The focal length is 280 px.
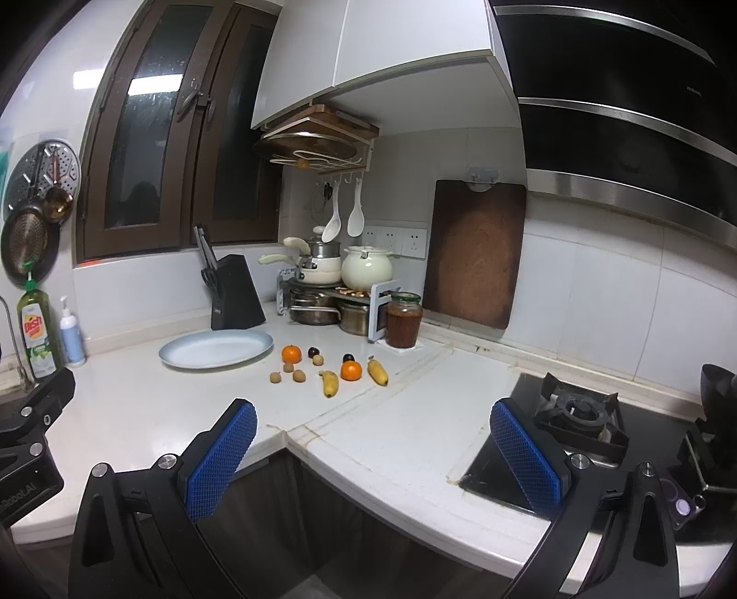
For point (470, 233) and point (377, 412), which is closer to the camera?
point (377, 412)

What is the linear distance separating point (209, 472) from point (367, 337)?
79.2 cm

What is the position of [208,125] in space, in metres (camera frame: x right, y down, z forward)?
(-0.545, -0.636, 0.669)

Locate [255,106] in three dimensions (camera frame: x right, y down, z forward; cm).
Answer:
(-39.9, -71.4, 71.1)

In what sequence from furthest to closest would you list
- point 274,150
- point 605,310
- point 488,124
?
point 274,150 → point 488,124 → point 605,310

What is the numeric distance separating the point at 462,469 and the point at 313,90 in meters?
0.857

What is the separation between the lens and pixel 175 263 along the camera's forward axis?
694 mm

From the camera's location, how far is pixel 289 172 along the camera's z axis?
95.1cm

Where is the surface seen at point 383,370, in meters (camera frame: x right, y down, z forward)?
(0.022, 0.116, 0.602)

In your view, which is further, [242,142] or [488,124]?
[242,142]

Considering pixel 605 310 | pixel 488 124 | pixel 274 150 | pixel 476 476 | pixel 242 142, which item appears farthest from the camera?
pixel 242 142

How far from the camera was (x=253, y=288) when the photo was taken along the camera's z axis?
826 mm

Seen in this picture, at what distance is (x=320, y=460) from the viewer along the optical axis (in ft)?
1.205

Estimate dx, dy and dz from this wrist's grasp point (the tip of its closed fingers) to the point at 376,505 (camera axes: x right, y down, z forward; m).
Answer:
(0.004, 0.209, 0.182)

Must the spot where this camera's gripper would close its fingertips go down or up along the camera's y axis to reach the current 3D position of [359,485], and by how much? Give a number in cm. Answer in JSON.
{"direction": "down", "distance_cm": 18.5}

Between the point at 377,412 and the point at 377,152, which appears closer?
the point at 377,412

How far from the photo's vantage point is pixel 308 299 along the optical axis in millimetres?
904

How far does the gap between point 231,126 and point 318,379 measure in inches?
35.26

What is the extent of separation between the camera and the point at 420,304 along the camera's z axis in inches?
34.01

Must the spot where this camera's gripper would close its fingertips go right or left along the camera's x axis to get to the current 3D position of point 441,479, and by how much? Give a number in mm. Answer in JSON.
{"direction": "right", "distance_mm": 95}

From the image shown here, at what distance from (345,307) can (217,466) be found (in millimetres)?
790

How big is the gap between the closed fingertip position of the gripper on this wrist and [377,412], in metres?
0.393

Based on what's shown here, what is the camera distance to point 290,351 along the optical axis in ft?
2.119

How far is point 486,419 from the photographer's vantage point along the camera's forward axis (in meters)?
0.481

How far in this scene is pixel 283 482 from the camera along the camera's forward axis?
46.8 centimetres

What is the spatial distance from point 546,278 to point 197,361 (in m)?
0.899

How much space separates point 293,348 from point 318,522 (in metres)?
0.402
